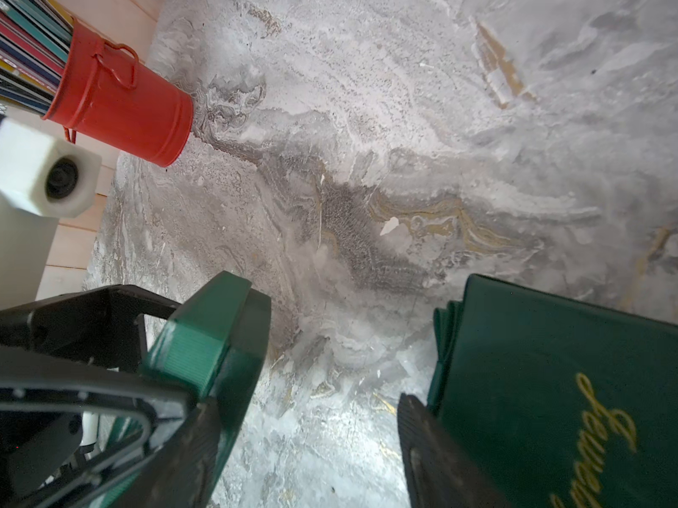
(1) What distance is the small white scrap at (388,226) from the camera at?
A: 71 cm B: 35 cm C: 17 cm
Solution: C: 17 cm
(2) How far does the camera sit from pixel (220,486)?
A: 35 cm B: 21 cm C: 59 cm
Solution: B: 21 cm
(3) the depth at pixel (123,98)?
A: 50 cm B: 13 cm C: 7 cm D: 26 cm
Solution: D: 26 cm
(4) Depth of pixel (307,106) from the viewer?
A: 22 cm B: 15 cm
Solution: A: 22 cm
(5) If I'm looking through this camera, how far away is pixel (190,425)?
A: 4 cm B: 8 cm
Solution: B: 8 cm
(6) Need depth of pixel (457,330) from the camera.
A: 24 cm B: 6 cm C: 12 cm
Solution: C: 12 cm
